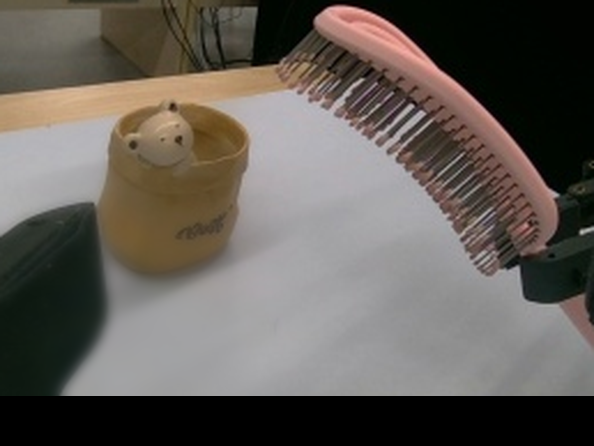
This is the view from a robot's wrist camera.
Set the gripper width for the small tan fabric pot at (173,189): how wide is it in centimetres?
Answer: 7.5
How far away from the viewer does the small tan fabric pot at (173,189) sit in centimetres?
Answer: 26.1
